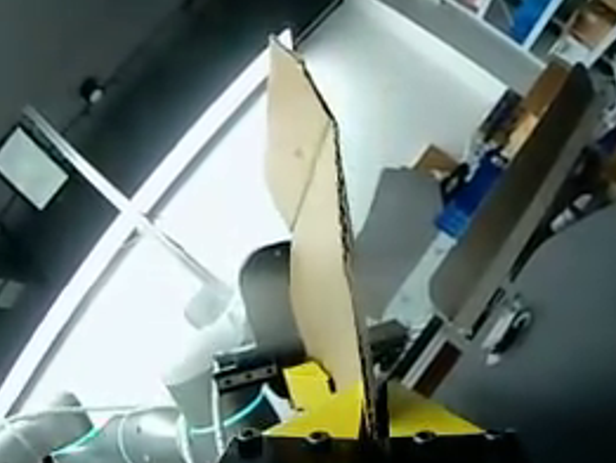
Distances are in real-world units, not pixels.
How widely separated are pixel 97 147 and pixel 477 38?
3057mm

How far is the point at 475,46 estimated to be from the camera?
342.7cm

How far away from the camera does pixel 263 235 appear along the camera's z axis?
3577 mm

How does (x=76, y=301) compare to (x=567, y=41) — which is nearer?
(x=567, y=41)

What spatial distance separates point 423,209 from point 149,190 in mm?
1864

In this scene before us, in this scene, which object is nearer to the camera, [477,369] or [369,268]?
[477,369]

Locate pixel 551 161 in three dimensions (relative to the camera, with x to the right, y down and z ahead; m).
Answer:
(1.073, -0.307, 2.007)

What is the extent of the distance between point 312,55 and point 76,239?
234.9cm

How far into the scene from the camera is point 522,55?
334.9 cm

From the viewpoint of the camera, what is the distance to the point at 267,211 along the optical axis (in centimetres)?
360.6

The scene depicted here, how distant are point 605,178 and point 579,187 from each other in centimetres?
42.0

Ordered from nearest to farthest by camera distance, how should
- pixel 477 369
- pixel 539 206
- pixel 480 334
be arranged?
pixel 477 369
pixel 480 334
pixel 539 206

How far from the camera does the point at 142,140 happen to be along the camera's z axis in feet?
11.942

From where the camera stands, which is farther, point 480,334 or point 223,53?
point 223,53

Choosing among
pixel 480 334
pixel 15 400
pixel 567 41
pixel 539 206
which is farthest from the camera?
pixel 15 400

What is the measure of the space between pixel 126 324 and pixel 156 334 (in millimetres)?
256

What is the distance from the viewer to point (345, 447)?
83mm

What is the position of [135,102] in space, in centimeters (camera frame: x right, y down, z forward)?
(-137.8, -98.7, 367.2)

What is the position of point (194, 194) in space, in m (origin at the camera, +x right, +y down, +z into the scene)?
(-0.855, -0.268, 3.672)

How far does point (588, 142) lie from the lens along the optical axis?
2094 millimetres

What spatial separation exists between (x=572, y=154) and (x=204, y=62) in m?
2.794

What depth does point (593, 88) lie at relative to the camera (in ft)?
6.823

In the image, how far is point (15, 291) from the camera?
3383 mm
